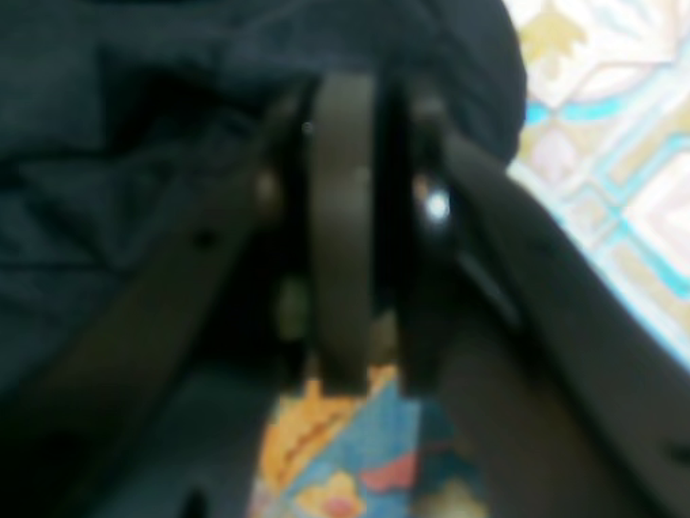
Q1. Camera distance of the point at x=414, y=412 in cm? Round it. Format: JSON
A1. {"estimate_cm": 17}

Q2. Camera distance of the point at x=514, y=216 in cm? Round it. Format: JSON
A2. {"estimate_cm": 9}

Q3. Camera distance of the point at x=348, y=418 in cm? Round it. Format: JSON
A3. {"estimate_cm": 17}

Q4. Camera distance of the point at x=476, y=64 in cm? Round it. Format: JSON
A4. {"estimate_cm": 15}

Q5. Camera distance of the point at x=499, y=205 in cm? Round it. Format: JSON
A5. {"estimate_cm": 9}

Q6. Camera distance of the point at x=344, y=442 in cm? Round it. Format: JSON
A6. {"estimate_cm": 17}

Q7. Report the depth value at the point at x=370, y=305. Give it in cm. Round it. Format: JSON
A7. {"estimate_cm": 10}

Q8. What's the spatial distance between the point at x=414, y=412 and the point at x=370, y=305 in cm? Round it. Format: JSON
A8. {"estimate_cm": 8}

